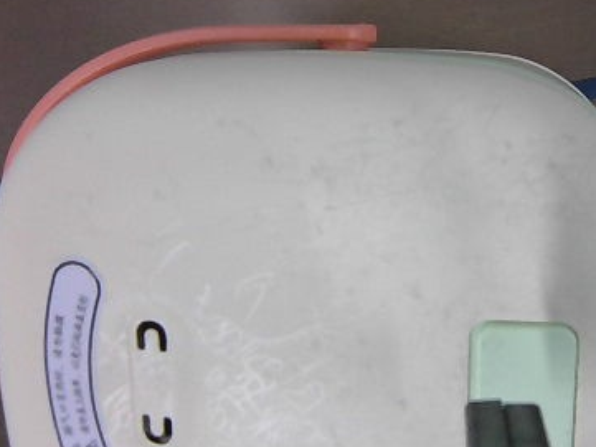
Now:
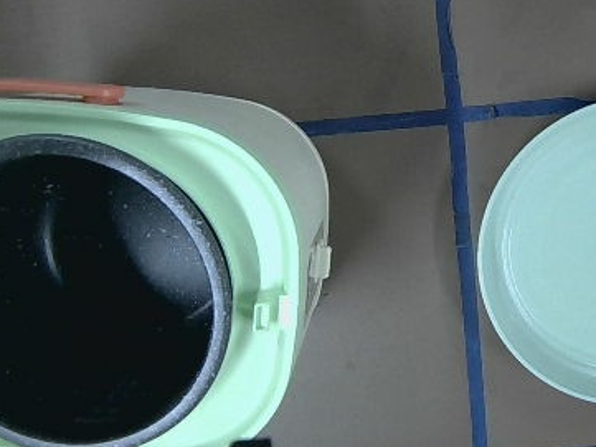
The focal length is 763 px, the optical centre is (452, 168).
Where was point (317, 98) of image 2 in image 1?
[582, 49]
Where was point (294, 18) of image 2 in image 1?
out of view
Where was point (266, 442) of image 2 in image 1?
on the gripper
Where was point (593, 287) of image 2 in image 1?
out of view
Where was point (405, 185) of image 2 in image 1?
out of view
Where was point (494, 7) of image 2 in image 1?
out of view
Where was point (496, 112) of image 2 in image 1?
out of view
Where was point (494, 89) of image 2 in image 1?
out of view
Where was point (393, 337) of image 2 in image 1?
out of view
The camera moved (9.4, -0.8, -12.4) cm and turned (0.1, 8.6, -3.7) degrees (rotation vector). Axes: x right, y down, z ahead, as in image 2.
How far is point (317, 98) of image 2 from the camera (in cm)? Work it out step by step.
Same point in image 1: (582, 49)
Lens distortion: small
Without the rotation = (582, 49) rotated by (-0.1, -8.6, 3.7) degrees = (474, 57)
Shift in x = 474 − 317 = 157 px
Pixels from centre = 474 − 452 = 22 px
Depth = (focal length × move right − pixels from centre × move ahead) / shift = (763 × 9.4 − 22 × (-12.4)) / 157 = (7172.2 − (-272.8)) / 157 = 7445 / 157 = 47.4 cm
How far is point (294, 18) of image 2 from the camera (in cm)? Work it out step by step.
Same point in image 1: out of view, so can't triangulate
Depth ≈ 46.9 cm
